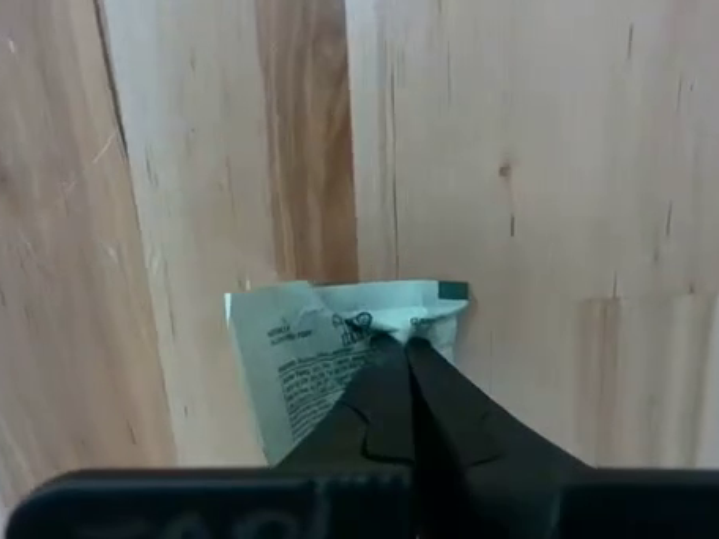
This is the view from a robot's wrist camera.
depth reading for the point at 595,230	10.9 centimeters.
the point at 295,418 camera range	10.6 centimeters.
Distance (the point at 595,230, the point at 295,418)	7.5 centimeters.
the point at 653,131 depth (from camera)	10.5 centimeters.
the point at 445,16 camera distance	9.8 centimeters.
